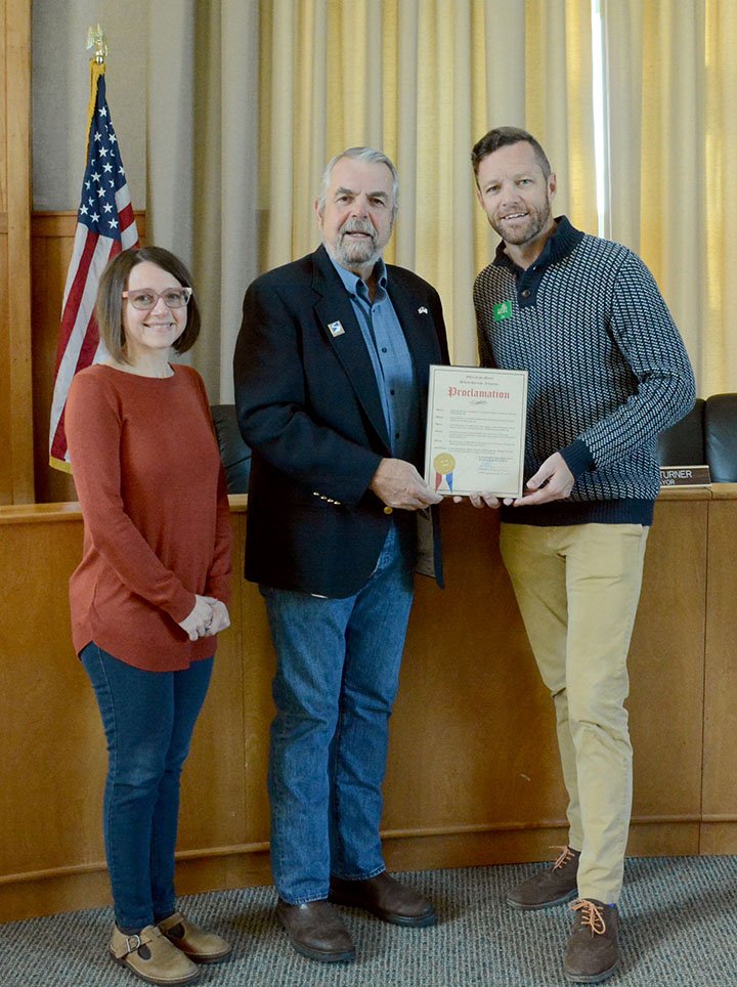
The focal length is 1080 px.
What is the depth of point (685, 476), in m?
2.795
